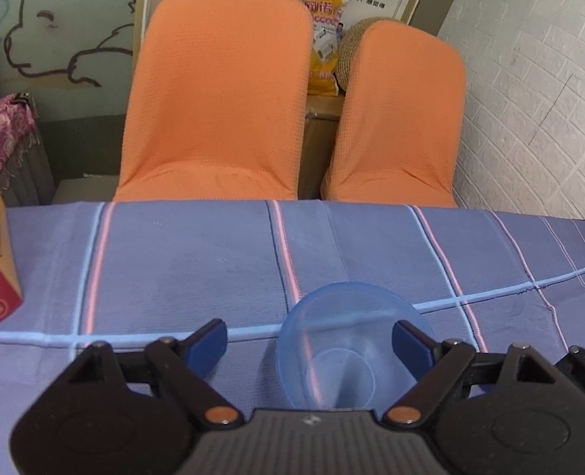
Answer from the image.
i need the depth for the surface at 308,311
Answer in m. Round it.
roughly 0.18 m

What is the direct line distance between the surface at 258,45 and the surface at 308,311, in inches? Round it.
roughly 21 in

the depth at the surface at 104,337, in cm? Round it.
roughly 17 cm

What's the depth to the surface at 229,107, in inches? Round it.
roughly 23 in

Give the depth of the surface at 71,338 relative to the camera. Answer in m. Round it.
roughly 0.16 m

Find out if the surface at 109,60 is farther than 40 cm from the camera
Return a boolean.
true

